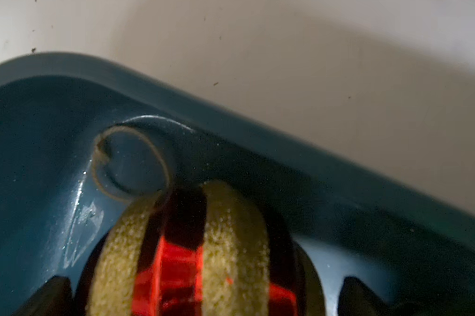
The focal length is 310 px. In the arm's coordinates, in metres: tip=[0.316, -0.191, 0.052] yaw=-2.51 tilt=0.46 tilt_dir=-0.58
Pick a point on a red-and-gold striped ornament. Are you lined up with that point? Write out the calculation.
Red-and-gold striped ornament: at (201, 299)
Going straight down, the gripper lands at: (205, 294)
Offset right in the picture ≈ 0.003 m
Offset up in the picture ≈ 0.011 m
Picture right, in the arm's axes = (cos(yaw), sin(yaw)) = (cos(-2.51), sin(-2.51)) = (-0.807, -0.590)
Picture up, in the arm's axes = (-sin(yaw), cos(yaw)) = (0.590, -0.807)
Move = offset right × picture right + offset up × picture up = 0.003 × (-0.807, -0.590) + 0.011 × (0.590, -0.807) = (0.004, -0.011) m
Target = tip + move = (0.316, -0.191) + (0.004, -0.011) = (0.320, -0.202) m
Length of the move = √(0.004² + (-0.011)²) = 0.012 m
Lined up (within 0.02 m)? 0.012 < 0.02, so yes
